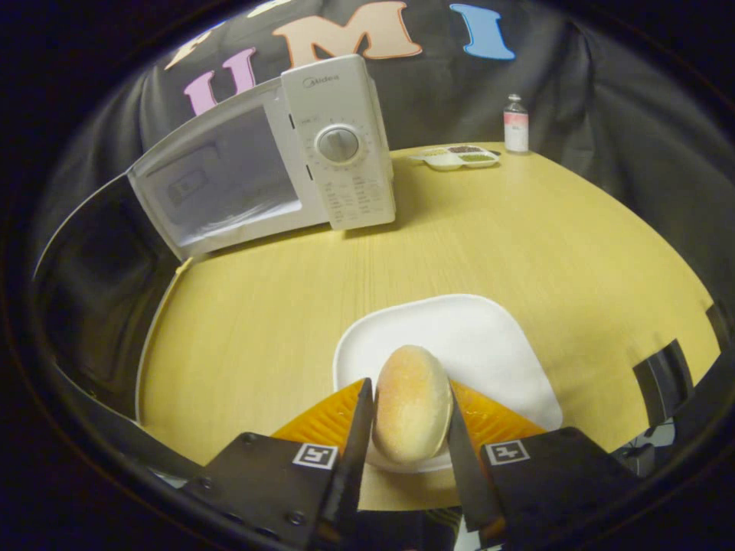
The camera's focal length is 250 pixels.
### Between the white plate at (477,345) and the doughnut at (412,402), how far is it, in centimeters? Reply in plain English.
Measured in 3D, the distance from the doughnut at (412,402) to the white plate at (477,345) is 10.1 cm.

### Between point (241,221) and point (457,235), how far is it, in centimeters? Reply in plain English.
Measured in 3D, the distance from point (457,235) to point (241,221) is 33.4 cm.

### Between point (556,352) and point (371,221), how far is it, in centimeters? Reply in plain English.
Measured in 3D, the distance from point (371,221) to point (556,352) is 26.8 cm.

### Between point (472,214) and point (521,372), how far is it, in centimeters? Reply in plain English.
Measured in 3D, the distance from point (521,372) to point (472,214) is 25.3 cm.

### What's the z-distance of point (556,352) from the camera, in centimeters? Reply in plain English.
The camera is separated from point (556,352) by 15.2 cm.

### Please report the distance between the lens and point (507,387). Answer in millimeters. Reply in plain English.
Seen from the camera, point (507,387) lies at a depth of 145 mm.

